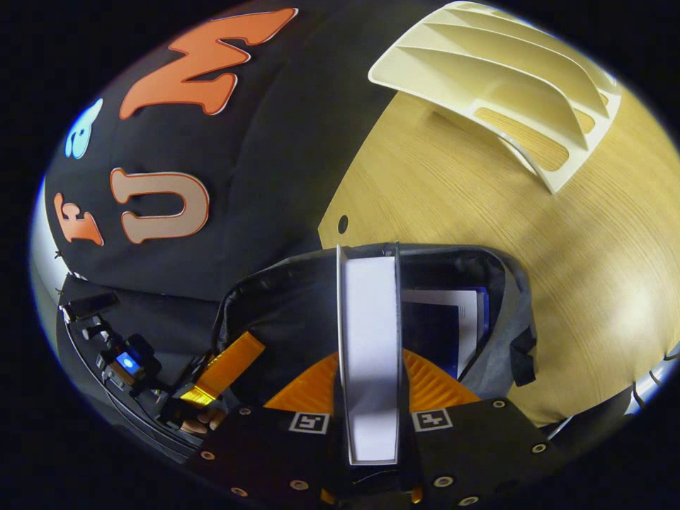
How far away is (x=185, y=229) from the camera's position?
1.925ft

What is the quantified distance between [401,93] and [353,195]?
354 millimetres

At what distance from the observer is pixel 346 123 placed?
1.620 ft

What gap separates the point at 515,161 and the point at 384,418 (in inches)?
13.43

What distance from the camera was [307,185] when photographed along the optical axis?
2.091ft

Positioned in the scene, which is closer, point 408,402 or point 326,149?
point 408,402

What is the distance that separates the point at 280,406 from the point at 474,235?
31.1 centimetres

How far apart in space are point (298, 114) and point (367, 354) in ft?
1.781

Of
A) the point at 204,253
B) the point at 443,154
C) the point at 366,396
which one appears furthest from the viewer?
the point at 204,253

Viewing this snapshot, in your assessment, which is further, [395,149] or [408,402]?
[395,149]

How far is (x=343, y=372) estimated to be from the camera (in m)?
0.112

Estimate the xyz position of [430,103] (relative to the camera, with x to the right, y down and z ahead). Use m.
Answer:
(0.094, -0.194, 0.186)

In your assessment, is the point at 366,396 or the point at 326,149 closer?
the point at 366,396

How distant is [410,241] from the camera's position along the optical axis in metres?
0.395

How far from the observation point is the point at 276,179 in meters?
0.578

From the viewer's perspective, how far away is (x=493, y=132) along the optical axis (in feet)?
0.407

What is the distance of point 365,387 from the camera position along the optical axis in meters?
0.112

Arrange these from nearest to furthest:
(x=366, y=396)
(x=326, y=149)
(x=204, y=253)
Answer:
(x=366, y=396) → (x=326, y=149) → (x=204, y=253)

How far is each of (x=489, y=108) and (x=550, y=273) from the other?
291 mm

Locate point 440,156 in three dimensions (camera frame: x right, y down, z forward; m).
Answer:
(0.170, -0.198, 0.336)

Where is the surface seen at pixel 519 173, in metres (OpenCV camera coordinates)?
(0.225, -0.122, 0.206)

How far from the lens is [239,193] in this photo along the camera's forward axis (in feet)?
1.864

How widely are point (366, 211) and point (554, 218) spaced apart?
41.7cm
